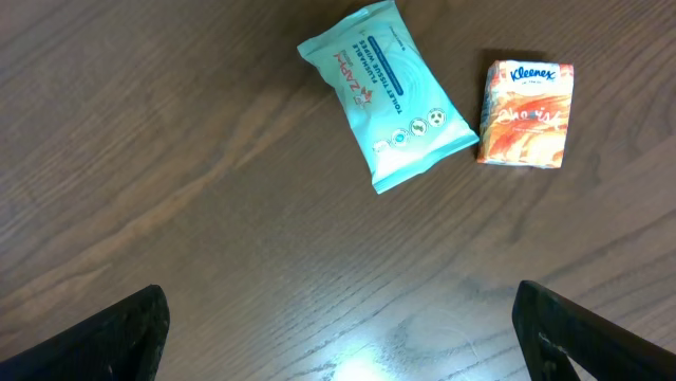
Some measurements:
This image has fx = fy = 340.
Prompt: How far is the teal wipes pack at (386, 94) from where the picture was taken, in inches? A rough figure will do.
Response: roughly 10in

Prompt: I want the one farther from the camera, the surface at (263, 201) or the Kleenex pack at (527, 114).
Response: the surface at (263, 201)

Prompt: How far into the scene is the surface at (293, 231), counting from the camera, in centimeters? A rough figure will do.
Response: roughly 28cm

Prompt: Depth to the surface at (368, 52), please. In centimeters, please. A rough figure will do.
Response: roughly 25cm

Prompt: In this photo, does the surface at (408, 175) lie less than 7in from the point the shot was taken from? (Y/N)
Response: N

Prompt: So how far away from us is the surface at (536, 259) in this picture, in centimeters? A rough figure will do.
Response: roughly 26cm

